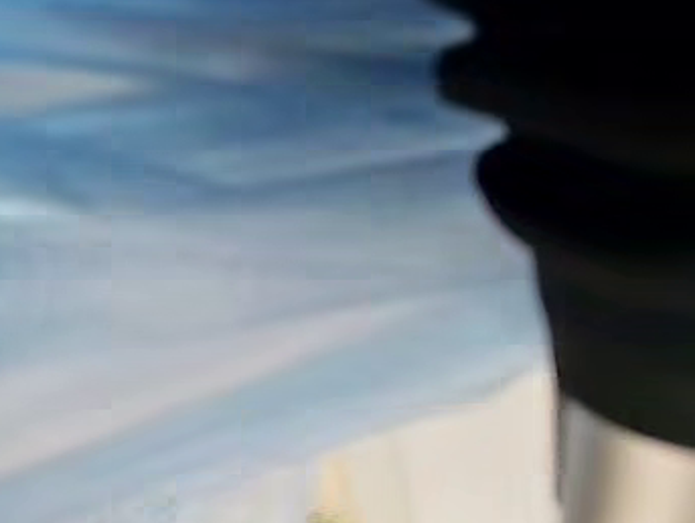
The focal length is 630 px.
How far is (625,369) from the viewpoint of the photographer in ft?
0.390

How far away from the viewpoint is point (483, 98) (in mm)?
89

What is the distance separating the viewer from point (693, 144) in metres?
0.083

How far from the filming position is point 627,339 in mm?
111

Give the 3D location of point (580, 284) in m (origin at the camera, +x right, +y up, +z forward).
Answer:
(0.042, -0.004, 0.111)

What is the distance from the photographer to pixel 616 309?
107mm

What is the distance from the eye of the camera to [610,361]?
0.398ft

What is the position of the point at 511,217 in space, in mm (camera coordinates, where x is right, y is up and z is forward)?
(26, 7, 100)

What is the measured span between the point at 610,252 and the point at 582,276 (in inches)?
0.42

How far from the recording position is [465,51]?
0.088 metres

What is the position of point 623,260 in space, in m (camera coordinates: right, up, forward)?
(0.044, 0.000, 0.098)

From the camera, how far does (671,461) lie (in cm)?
13.6

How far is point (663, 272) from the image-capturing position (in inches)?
3.73

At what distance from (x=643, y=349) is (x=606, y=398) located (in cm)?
2.3
